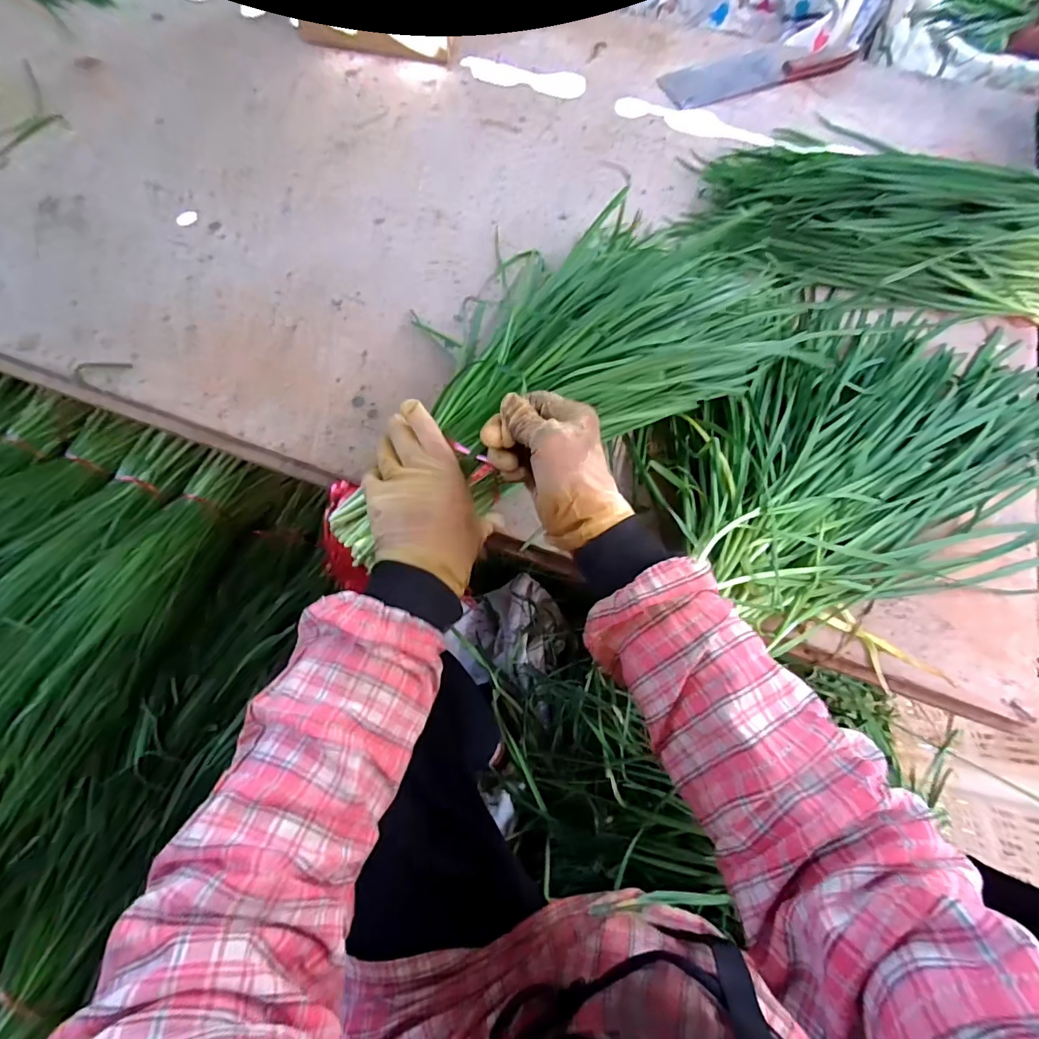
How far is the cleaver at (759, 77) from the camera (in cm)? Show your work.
Opposite edges: (669, 101), (859, 50)
Physical size ≈ 29.1 cm
Size in pixels = √((859 − 669)² + (101 − 50)²) = 197 px
Focal length ≈ 480 px
Depth = focal length × physical size / size in pixels = 480 × 29.1 / 197 = 70.9 cm
